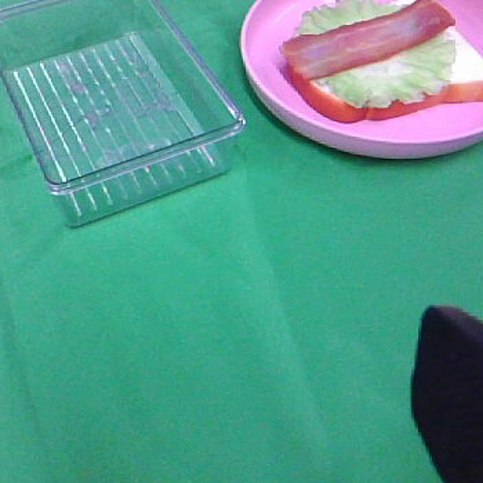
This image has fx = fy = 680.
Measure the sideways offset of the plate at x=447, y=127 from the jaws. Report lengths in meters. About 0.205 meters right.
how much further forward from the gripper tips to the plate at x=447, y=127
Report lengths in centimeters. Looks like 35.7 centimeters.
